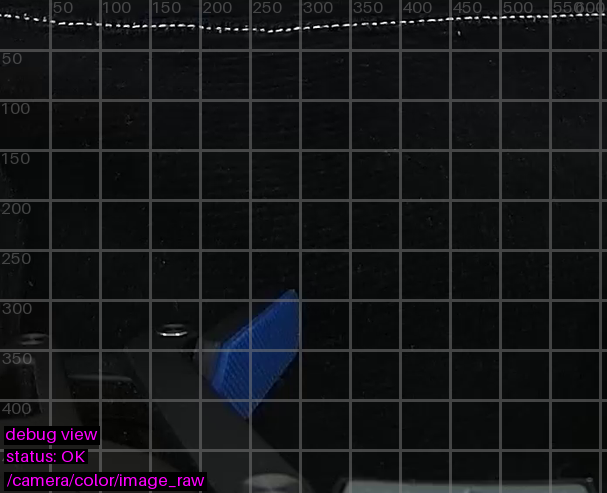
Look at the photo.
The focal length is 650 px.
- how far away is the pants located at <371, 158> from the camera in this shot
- 0.161 meters
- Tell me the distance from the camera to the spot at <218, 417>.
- 0.084 meters
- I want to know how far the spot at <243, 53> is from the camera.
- 0.164 meters
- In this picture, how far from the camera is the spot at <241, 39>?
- 0.164 meters
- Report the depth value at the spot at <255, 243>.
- 0.157 meters
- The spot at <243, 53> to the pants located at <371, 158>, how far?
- 0.044 meters
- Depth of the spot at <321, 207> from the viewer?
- 0.159 meters
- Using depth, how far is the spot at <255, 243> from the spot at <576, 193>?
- 0.083 meters
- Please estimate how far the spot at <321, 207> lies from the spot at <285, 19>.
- 0.051 meters
